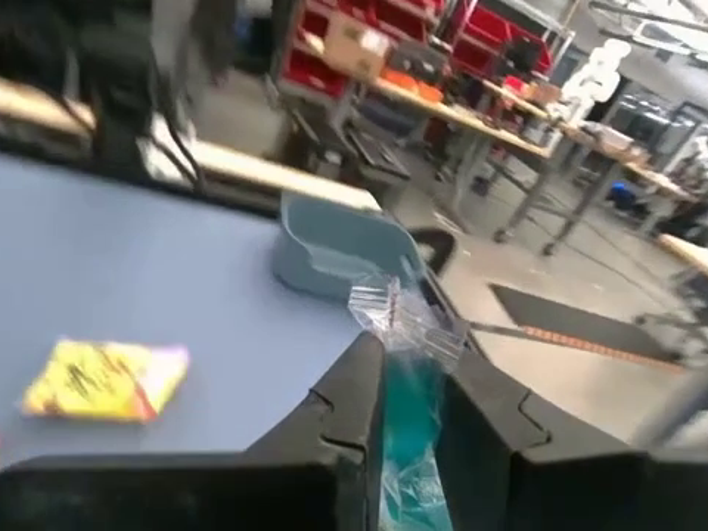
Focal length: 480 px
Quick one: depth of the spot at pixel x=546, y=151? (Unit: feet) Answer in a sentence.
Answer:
That's 11.4 feet.
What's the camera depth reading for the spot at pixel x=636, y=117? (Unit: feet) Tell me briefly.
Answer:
15.4 feet or so.
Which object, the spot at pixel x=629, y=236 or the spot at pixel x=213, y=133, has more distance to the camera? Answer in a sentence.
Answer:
The farther one is the spot at pixel x=629, y=236.
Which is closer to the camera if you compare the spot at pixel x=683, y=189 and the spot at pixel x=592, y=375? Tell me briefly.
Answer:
the spot at pixel x=592, y=375
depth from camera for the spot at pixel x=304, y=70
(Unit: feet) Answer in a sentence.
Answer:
That's 12.0 feet.
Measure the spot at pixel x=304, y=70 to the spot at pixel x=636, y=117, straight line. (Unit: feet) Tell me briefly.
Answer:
Looks like 10.9 feet.
